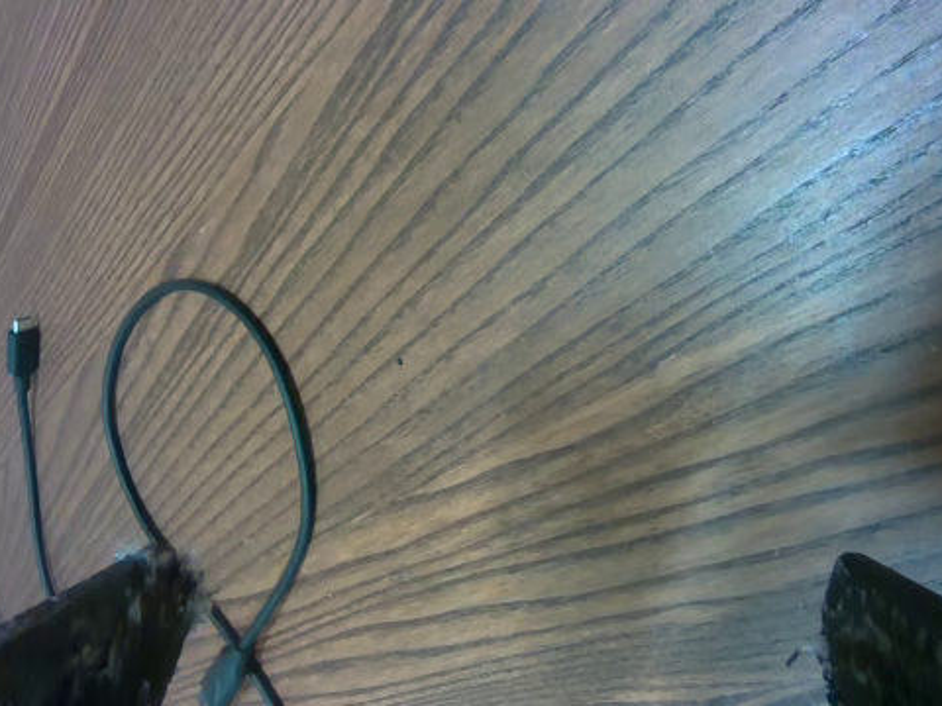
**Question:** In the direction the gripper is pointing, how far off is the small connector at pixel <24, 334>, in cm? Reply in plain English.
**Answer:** The remaining forward travel before the fingers are even with the small connector at pixel <24, 334> is 20.6 cm.

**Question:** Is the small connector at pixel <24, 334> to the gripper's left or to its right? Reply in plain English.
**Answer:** In the photo, the small connector at pixel <24, 334> is found to the left of the gripper.

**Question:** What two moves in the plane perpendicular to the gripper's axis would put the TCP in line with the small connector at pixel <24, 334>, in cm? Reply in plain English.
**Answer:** To line the gripper up with the small connector at pixel <24, 334> in its own frame, it should move 23.9 cm left and 4.8 cm down.

